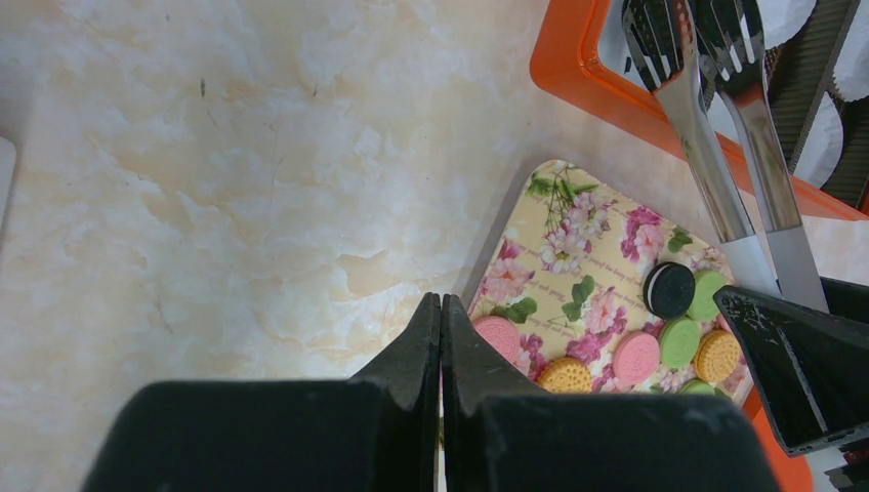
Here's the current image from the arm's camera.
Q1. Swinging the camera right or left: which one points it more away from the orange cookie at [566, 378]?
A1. left

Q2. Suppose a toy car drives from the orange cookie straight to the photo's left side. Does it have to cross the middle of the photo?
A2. yes

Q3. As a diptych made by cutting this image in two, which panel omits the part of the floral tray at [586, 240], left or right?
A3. left

